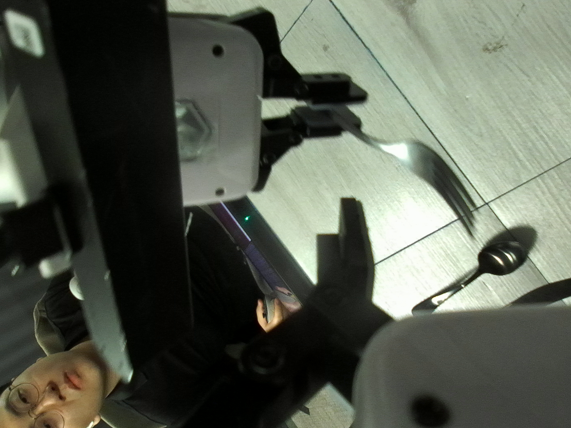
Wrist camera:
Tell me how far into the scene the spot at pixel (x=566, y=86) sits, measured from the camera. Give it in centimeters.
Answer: 38.2 cm.
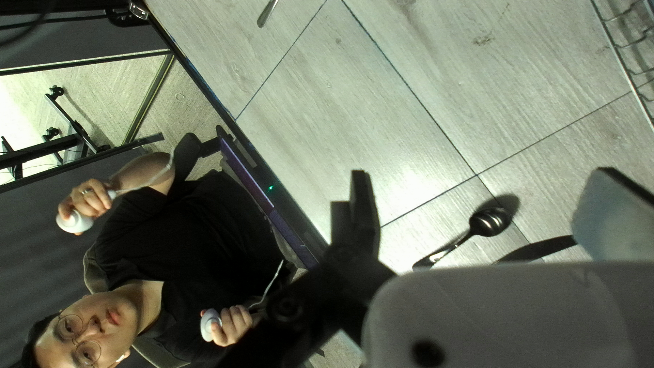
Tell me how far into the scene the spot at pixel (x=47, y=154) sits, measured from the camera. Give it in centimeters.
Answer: 201.5 cm.
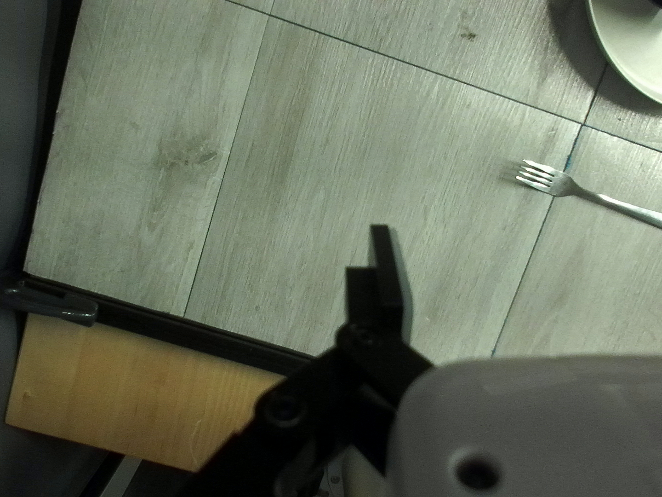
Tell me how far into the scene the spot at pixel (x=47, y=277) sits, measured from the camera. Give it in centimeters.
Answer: 47.4 cm.
